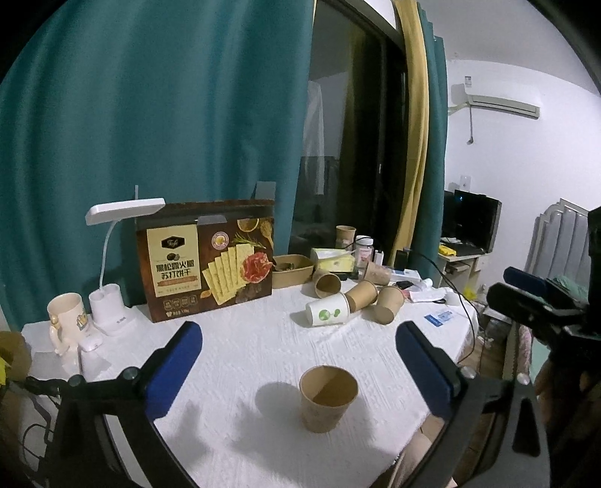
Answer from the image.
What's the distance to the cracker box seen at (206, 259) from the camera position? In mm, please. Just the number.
480
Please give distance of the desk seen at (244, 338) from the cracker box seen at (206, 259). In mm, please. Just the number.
189
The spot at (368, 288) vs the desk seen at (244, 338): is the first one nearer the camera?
Nope
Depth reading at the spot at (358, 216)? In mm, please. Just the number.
1356
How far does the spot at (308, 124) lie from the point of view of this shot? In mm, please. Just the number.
1480
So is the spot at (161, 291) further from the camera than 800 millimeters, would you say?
Nope
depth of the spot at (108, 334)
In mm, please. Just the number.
347
